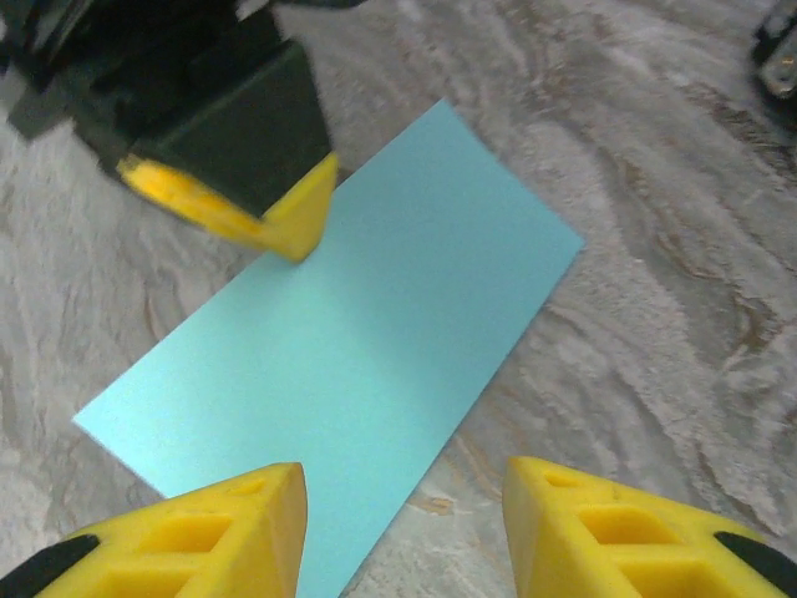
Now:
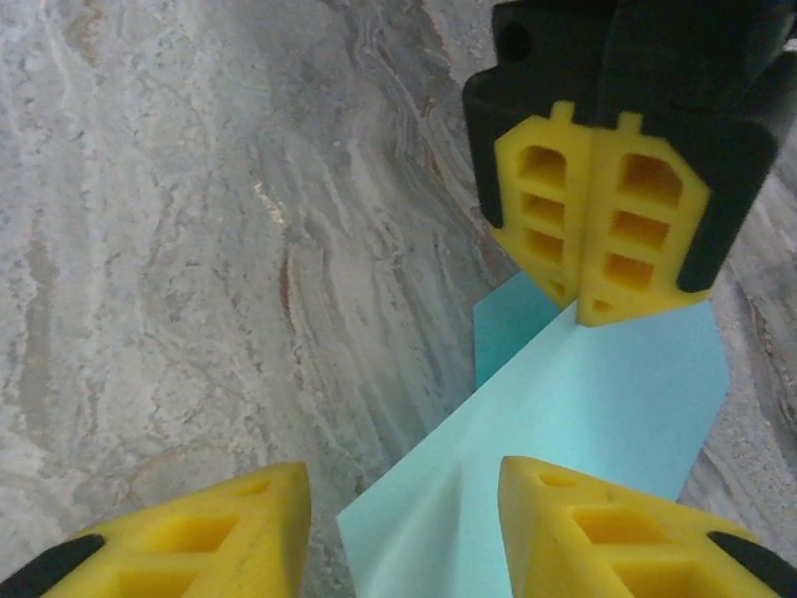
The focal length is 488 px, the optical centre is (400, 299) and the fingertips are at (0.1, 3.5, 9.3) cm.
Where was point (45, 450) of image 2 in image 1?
[20, 451]
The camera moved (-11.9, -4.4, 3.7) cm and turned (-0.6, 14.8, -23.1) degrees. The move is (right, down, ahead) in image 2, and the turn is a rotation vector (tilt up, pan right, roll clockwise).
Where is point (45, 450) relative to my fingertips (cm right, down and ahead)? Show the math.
Match in image 1: (20, 451)
Lens distortion: small
With the camera's turn undone = (20, 451) rotated by (0.6, -14.8, 23.1) degrees = (-281, 250)
Parallax in x = -281 − 45 = -326 px
Pixels from centre = -281 − 400 = -681 px
Depth = (focal length × move right − pixels from centre × move ahead) / parallax = (488 × (-11.9) − (-681) × 3.7) / (-326) = (-5807.2 − (-2519.7)) / (-326) = -3287.5 / (-326) = 10.1 cm
Right of the camera = (x − centre x) × depth / focal length = (45 − 400) × 10.1 / 488 = -7.3 cm
Down from the camera = (y − centre y) × depth / focal length = (450 − 299) × 10.1 / 488 = 3.1 cm
Offset = (right, down, depth) − fingertips = (-7.3, 3.1, 10.1) − (0.1, 3.5, 9.3) = (-7.4, -0.4, 0.8) cm
If I closed now, would that point be between the fingertips? no
